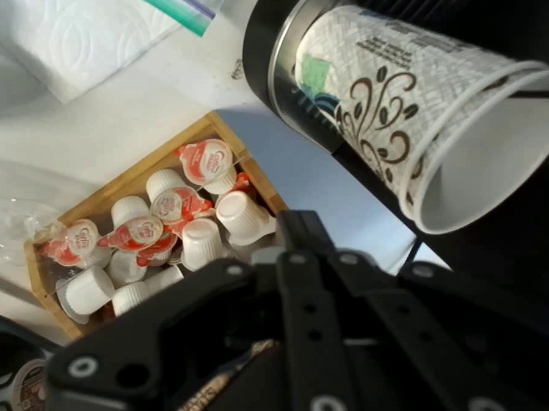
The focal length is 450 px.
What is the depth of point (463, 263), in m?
0.266
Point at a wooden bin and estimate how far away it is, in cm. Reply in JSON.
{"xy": [209, 128], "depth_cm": 32.0}
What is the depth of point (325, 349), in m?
0.084
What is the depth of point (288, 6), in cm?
25.9
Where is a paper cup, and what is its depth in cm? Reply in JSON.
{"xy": [451, 116], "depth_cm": 18.1}
